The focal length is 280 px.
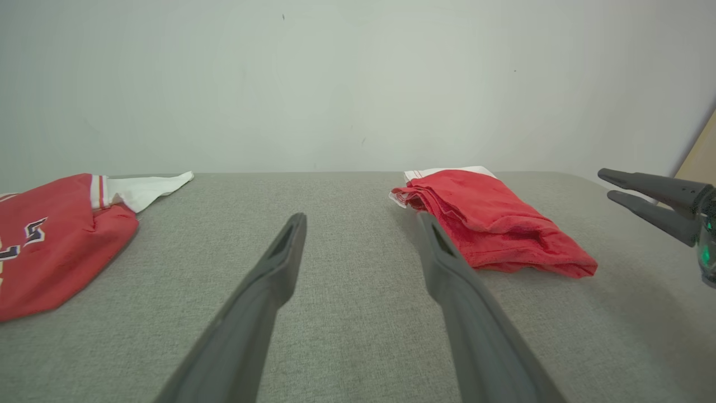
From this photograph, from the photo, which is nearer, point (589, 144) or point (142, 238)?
point (142, 238)

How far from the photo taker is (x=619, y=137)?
2.621 feet

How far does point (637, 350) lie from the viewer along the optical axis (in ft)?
0.651

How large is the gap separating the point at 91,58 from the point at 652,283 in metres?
0.877

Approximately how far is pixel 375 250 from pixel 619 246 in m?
0.303

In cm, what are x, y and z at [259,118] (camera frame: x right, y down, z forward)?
(-20.4, -15.5, 57.3)

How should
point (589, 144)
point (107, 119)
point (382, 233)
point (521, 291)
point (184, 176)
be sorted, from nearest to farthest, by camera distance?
point (521, 291)
point (382, 233)
point (184, 176)
point (107, 119)
point (589, 144)

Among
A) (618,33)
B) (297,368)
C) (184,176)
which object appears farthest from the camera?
(618,33)

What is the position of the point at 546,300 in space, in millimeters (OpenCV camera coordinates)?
(162, 94, 229)

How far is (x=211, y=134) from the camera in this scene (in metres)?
0.566

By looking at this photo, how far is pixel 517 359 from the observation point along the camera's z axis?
5.3 cm

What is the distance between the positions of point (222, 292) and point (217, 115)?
0.458 metres

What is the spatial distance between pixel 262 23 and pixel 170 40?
16.7 cm

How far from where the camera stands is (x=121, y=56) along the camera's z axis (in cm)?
47.6

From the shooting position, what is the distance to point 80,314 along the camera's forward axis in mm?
177

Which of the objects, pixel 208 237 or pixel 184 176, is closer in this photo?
pixel 208 237

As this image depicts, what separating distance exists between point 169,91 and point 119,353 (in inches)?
20.09

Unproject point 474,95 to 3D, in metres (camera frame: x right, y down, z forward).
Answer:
(0.279, -0.230, 0.646)

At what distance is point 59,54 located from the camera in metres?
0.452

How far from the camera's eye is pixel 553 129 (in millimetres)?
735

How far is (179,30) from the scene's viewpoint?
1.572 ft

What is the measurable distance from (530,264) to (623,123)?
861 millimetres
